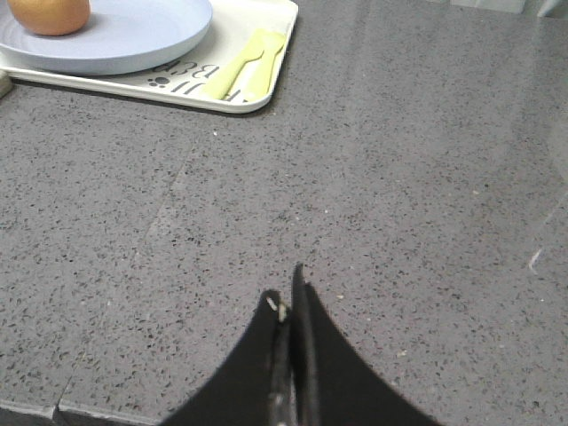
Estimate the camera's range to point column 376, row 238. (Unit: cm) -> 29.6 cm
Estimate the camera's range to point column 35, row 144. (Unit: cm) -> 33.6 cm
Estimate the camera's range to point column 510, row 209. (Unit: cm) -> 32.8 cm
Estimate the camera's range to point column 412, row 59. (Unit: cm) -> 49.6 cm
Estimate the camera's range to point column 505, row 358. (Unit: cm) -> 24.0 cm
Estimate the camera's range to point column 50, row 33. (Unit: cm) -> 44.0 cm
